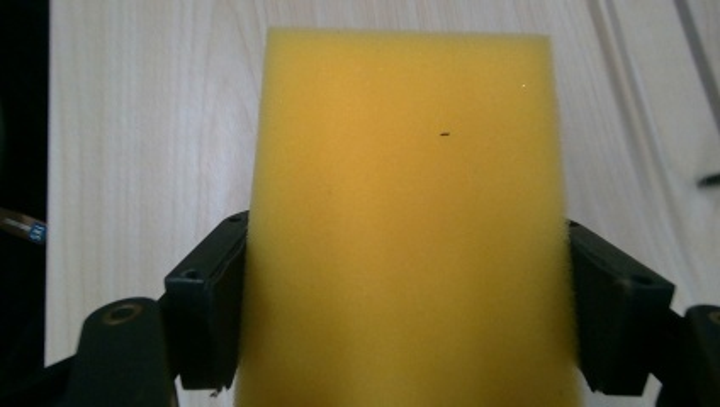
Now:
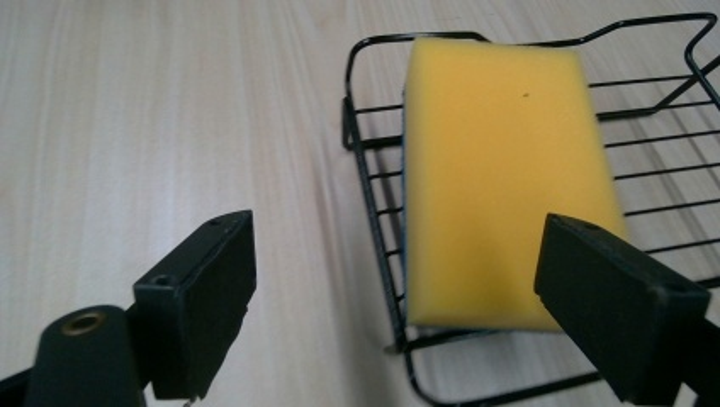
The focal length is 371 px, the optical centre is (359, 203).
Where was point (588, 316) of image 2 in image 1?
on the gripper
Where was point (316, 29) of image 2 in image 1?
out of view
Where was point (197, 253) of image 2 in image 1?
on the gripper
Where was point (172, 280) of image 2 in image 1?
on the gripper
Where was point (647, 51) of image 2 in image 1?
out of view
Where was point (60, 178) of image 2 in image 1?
out of view
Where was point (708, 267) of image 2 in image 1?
out of view
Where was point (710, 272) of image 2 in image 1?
out of view
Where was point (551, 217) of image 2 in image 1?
on the gripper
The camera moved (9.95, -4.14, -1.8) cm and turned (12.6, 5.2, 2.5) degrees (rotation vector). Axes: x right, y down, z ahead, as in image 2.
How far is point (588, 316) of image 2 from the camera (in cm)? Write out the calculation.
In image 1: it moves with the camera, so can't triangulate
Estimated depth ~ 7.5 cm
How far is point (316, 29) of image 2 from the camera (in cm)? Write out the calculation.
In image 1: out of view, so can't triangulate
Estimated depth ~ 24.2 cm
